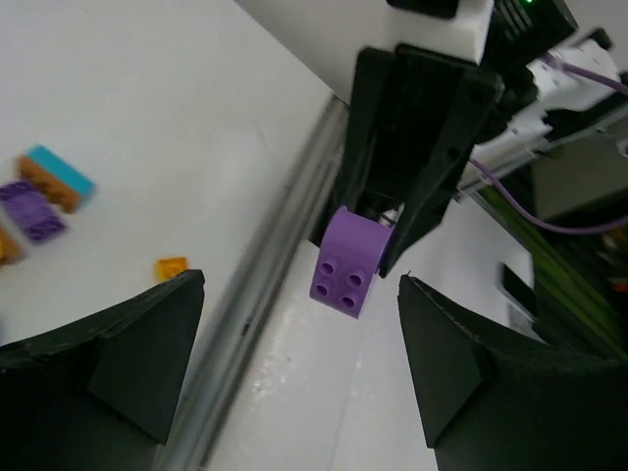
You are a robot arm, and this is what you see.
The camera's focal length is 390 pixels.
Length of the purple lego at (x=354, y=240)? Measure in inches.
Approximately 2.2 in.
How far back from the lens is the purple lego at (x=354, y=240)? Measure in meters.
Approximately 0.203 m.
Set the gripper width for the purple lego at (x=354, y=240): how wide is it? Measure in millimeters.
Approximately 33 mm.
